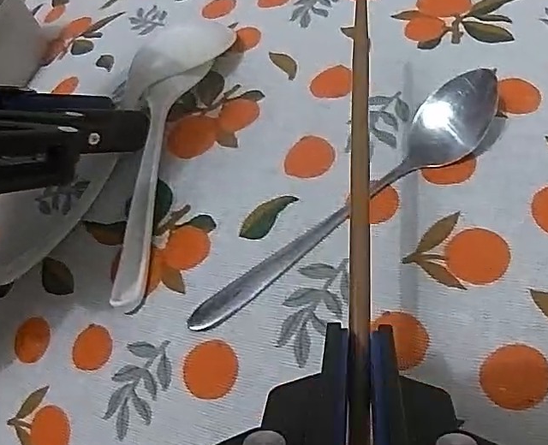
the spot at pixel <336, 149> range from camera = 20.7cm
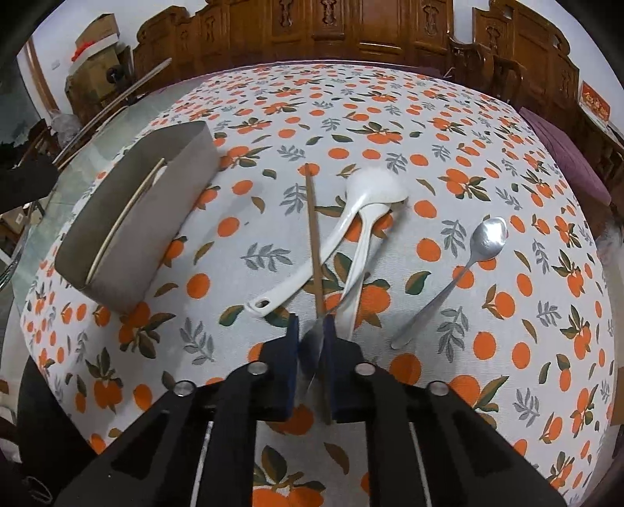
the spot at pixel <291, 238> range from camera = 18.3cm
